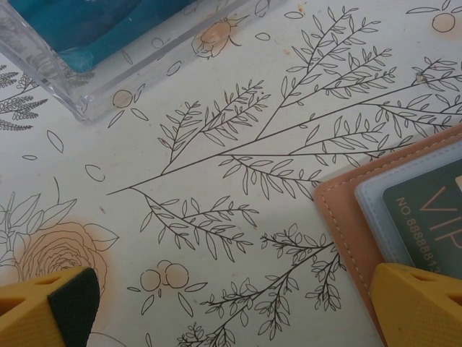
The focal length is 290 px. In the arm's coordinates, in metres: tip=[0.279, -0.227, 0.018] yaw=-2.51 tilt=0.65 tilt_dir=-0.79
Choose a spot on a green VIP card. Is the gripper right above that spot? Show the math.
Green VIP card: at (424, 205)
Spot straight below the gripper: (237, 274)
Offset right in the picture ≈ 0.062 m
Offset up in the picture ≈ 0.023 m
Picture right, in the arm's axes = (cos(yaw), sin(yaw)) = (cos(-2.51), sin(-2.51)) = (-0.807, -0.590)
Picture up, in the arm's axes = (-sin(yaw), cos(yaw)) = (0.590, -0.807)
Move = offset right × picture right + offset up × picture up = 0.062 × (-0.807, -0.590) + 0.023 × (0.590, -0.807) = (-0.036, -0.055) m
Target = tip + move = (0.279, -0.227) + (-0.036, -0.055) = (0.243, -0.282) m
Distance to move = √((-0.036)² + (-0.055)²) = 0.066 m
Lined up (within 0.02 m)? 0.066 ≥ 0.02, so no
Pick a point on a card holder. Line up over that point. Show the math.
Card holder: at (339, 207)
Spot straight below the gripper: (237, 274)
Offset right in the picture ≈ 0.038 m
Offset up in the picture ≈ 0.023 m
Picture right, in the arm's axes = (cos(yaw), sin(yaw)) = (cos(-2.51), sin(-2.51)) = (-0.807, -0.590)
Picture up, in the arm's axes = (-sin(yaw), cos(yaw)) = (0.590, -0.807)
Move = offset right × picture right + offset up × picture up = 0.038 × (-0.807, -0.590) + 0.023 × (0.590, -0.807) = (-0.017, -0.041) m
Target = tip + move = (0.279, -0.227) + (-0.017, -0.041) = (0.262, -0.268) m
Distance to move = √((-0.017)² + (-0.041)²) = 0.044 m
Already lined up (within 0.02 m)? 0.044 ≥ 0.02, so no
